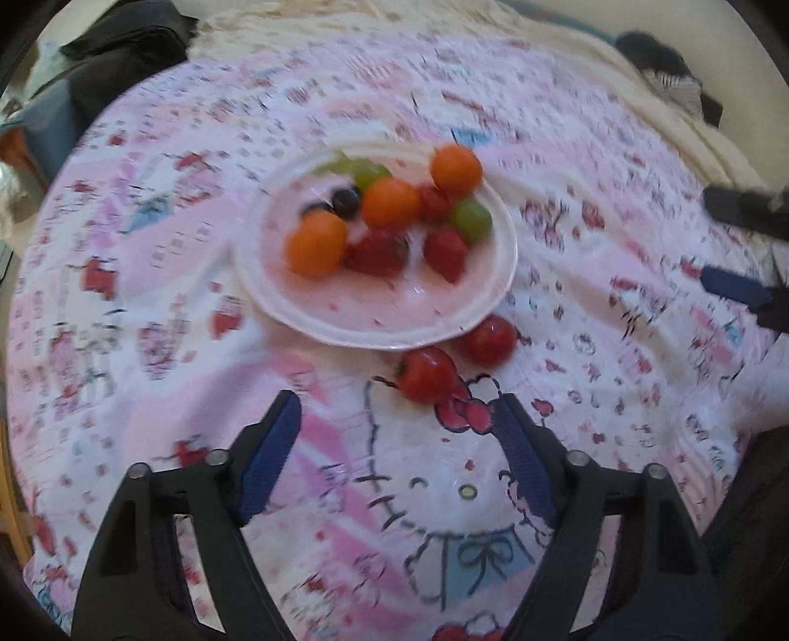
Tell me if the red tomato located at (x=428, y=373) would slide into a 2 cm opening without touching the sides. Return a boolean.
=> false
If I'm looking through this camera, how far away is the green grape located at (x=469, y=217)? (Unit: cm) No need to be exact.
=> 20 cm
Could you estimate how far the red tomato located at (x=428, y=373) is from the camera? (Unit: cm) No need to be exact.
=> 15 cm
